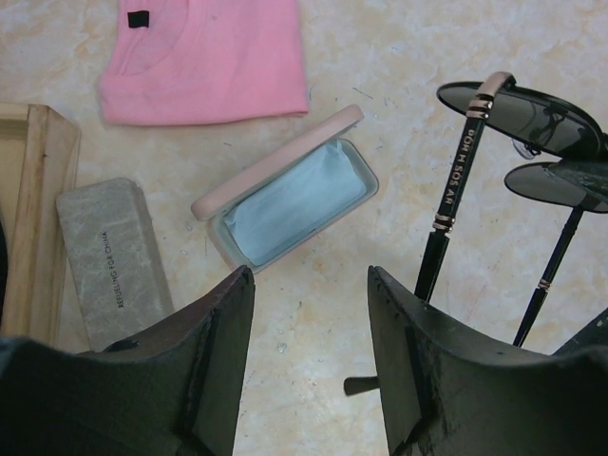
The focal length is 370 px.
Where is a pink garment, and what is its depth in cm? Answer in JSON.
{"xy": [212, 61], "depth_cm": 36.3}
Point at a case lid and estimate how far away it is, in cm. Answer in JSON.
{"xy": [260, 173], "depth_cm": 28.7}
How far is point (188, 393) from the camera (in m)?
0.073
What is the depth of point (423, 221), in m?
0.379
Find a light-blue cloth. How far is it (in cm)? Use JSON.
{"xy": [321, 185], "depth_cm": 36.6}
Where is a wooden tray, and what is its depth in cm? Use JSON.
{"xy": [39, 142], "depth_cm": 30.6}
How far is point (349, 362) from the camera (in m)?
0.353
